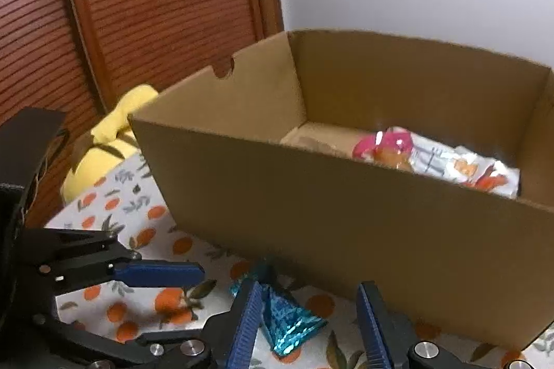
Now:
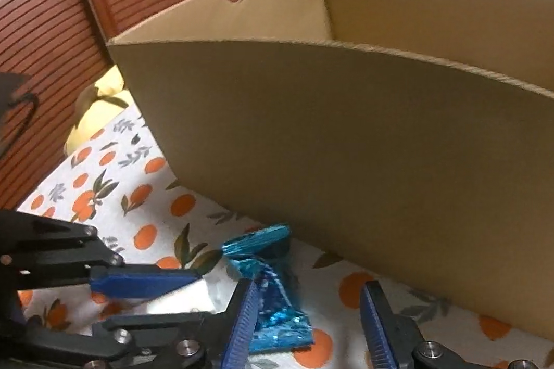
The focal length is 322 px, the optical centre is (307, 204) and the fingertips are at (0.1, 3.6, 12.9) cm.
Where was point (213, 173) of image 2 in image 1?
[209, 220]
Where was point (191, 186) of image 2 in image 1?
[188, 230]
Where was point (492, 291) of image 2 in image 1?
[427, 303]
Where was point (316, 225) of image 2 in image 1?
[288, 260]
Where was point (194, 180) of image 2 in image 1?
[191, 225]
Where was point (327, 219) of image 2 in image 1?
[295, 253]
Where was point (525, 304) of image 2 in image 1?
[454, 312]
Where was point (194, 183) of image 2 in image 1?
[191, 227]
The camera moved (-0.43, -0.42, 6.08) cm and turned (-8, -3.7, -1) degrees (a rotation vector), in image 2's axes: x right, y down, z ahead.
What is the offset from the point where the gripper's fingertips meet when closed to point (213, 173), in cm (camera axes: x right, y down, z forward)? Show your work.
Match in image 1: (209, 220)
Lens distortion: small
Without the rotation = (209, 220) rotated by (8, 3.7, 1) degrees = (231, 174)
Disparity in x = 231 - 213 = 18 px
Pixels from centre = 231 - 307 = -76 px
Depth = (focal length * move right - pixels from centre * move ahead) / disparity = (322 * (-0.43) - (-76) * 6.08) / 18 = (-138.46 - (-462.08)) / 18 = 323.62 / 18 = 18.0 cm
Right of the camera: about -5.4 cm
Down from the camera: about -1.8 cm
From the fingertips = (right, down, depth) - fingertips = (-5.4, -1.8, 18.0) - (0.1, 3.6, 12.9) = (-5.5, -5.4, 5.1) cm
Between the fingers? no
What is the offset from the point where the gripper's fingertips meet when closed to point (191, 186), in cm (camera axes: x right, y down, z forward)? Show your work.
Match in image 1: (188, 230)
Lens distortion: small
Without the rotation = (188, 230) rotated by (8, 3.7, 1) degrees = (211, 183)
Disparity in x = 211 - 191 = 20 px
Pixels from centre = 211 - 307 = -96 px
Depth = (focal length * move right - pixels from centre * move ahead) / disparity = (322 * (-0.43) - (-96) * 6.08) / 20 = (-138.46 - (-583.68)) / 20 = 445.22 / 20 = 22.3 cm
Right of the camera: about -8.4 cm
Down from the camera: about -1.4 cm
From the fingertips = (right, down, depth) - fingertips = (-8.4, -1.4, 22.3) - (0.1, 3.6, 12.9) = (-8.5, -5.0, 9.4) cm
Between the fingers? no
